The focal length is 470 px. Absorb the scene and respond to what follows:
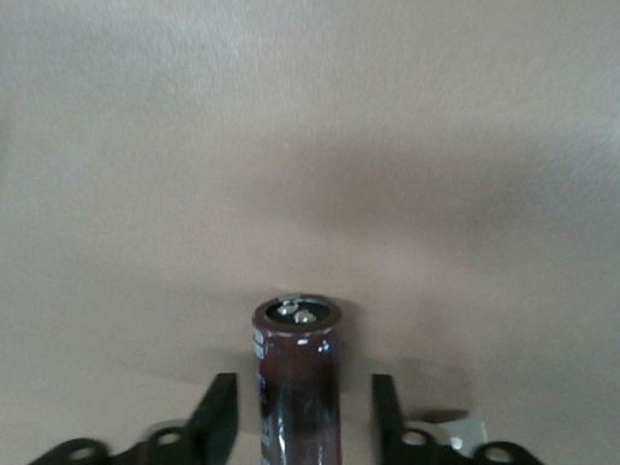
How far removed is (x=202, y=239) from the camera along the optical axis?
16.7 centimetres

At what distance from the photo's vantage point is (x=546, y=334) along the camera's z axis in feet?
0.531

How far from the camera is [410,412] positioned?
0.176 m

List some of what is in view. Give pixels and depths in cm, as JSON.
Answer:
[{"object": "electrolytic capacitor", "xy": [299, 391], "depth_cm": 14.6}]

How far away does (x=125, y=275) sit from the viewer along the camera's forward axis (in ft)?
0.570

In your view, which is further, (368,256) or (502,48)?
(368,256)

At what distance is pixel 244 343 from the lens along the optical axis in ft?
0.577

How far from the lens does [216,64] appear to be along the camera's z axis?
152 millimetres

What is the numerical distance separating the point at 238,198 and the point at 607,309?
134 millimetres

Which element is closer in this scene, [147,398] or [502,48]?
[502,48]

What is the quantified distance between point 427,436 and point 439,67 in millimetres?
107

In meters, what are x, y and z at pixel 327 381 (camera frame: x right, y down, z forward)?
(0.006, 0.048, 0.150)

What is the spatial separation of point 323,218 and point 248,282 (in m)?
0.037

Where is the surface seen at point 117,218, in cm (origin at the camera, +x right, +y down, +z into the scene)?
(-6.8, -0.5, 16.8)

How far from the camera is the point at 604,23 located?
0.135 meters

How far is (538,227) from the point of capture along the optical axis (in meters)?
0.153

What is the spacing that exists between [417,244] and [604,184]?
0.064 metres

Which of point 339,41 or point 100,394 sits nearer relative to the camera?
point 339,41
